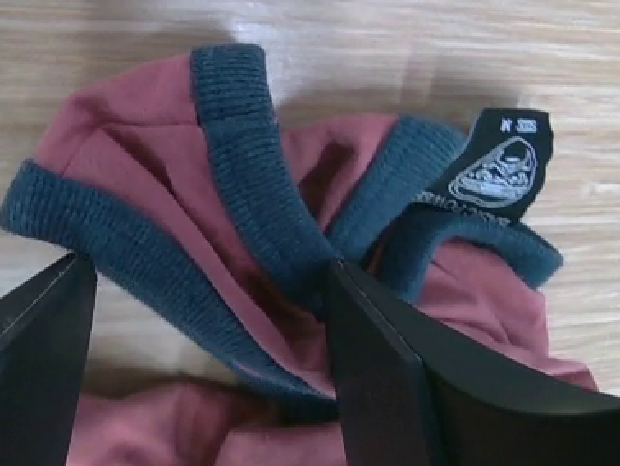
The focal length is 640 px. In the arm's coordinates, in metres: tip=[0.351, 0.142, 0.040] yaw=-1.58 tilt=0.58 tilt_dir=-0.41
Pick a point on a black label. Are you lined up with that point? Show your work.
Black label: pixel (496, 178)
Where the gripper would land: (203, 270)
Error right in the image ≈ 0.080 m
Error up in the image ≈ 0.016 m
Image right, in the arm's axes = (cos(yaw), sin(yaw)) = (cos(-1.58), sin(-1.58)) = (-0.009, -1.000)
Image up, in the arm's axes = (-sin(yaw), cos(yaw)) = (1.000, -0.009)
Move = error right * image right + error up * image up = 0.080 * (-0.009, -1.000) + 0.016 * (1.000, -0.009) = (0.015, -0.080) m
Goal = tip + move = (0.351, 0.142) + (0.015, -0.080) = (0.366, 0.062) m
Distance to move = sqrt(0.015^2 + (-0.080)^2) = 0.081 m
Lined up (within 0.02 m)? 0.081 >= 0.02, so no
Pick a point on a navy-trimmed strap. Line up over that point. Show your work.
Navy-trimmed strap: pixel (51, 209)
Where the gripper would land: (203, 270)
Error right in the image ≈ -0.032 m
Error up in the image ≈ 0.019 m
Image right, in the arm's axes = (cos(yaw), sin(yaw)) = (cos(-1.58), sin(-1.58)) = (-0.009, -1.000)
Image up, in the arm's axes = (-sin(yaw), cos(yaw)) = (1.000, -0.009)
Move = error right * image right + error up * image up = -0.032 * (-0.009, -1.000) + 0.019 * (1.000, -0.009) = (0.019, 0.032) m
Goal = tip + move = (0.351, 0.142) + (0.019, 0.032) = (0.370, 0.174) m
Distance to move = sqrt(0.019^2 + 0.032^2) = 0.037 m
Lined up to begin with (within 0.02 m)? 0.037 >= 0.02, so no
